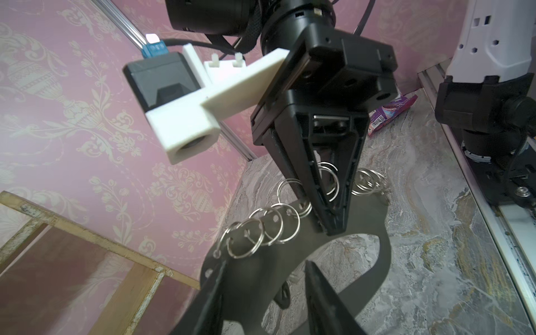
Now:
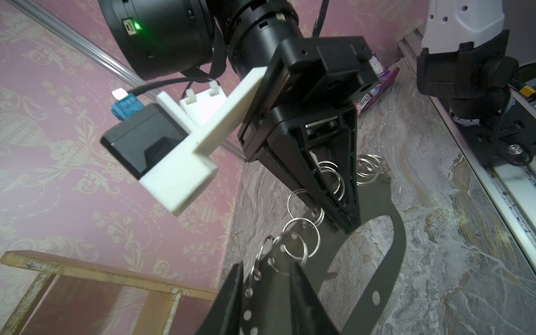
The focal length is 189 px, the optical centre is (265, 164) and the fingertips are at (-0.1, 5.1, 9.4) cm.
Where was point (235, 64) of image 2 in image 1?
[264, 47]
